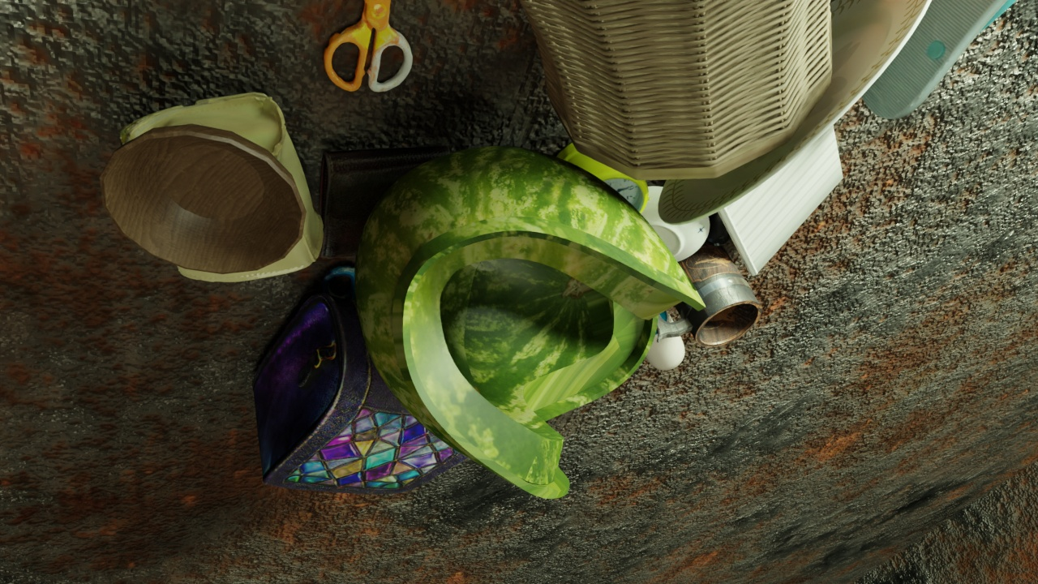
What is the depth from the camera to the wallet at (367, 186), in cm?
61.7
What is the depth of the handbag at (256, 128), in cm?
53.2
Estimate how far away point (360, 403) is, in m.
0.660
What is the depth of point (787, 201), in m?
0.717
